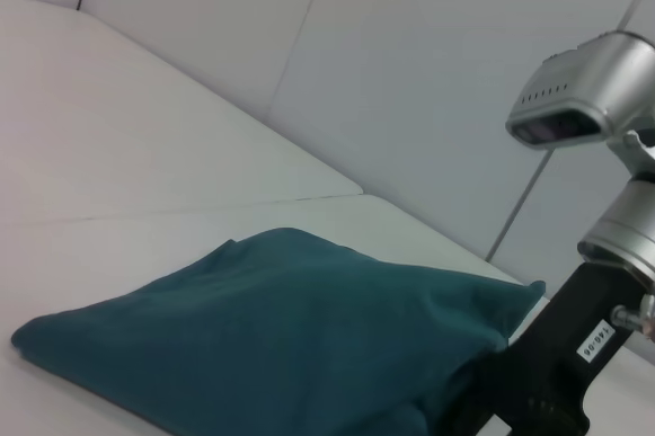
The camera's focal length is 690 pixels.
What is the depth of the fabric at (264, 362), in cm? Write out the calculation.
Actual size ≈ 22.4 cm
Edge pixels: (51, 315), (447, 403)
Size in the image = √((447 − 51)² + (403 − 315)²) = 406 px
Depth = focal length × actual size / size in the image = 690 × 22.4 / 406 = 38.1 cm
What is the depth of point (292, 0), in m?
0.956
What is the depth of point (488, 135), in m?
0.844
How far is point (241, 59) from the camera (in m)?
1.014
